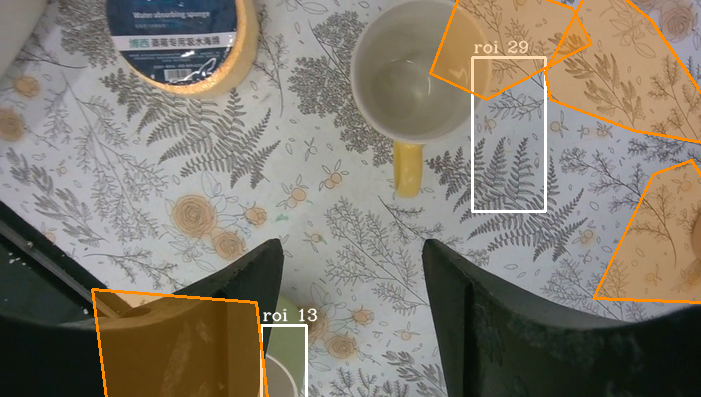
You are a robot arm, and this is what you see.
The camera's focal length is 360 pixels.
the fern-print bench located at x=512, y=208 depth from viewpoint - 323 millimeters
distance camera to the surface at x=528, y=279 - 338 millimeters
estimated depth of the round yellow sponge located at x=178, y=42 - 257 millimeters
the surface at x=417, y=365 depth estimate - 358 millimeters
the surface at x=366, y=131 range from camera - 309 millimeters
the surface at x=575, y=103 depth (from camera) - 304 millimeters
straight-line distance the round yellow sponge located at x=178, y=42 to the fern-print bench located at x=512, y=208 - 305 millimeters
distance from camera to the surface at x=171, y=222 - 326 millimeters
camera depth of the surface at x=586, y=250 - 332 millimeters
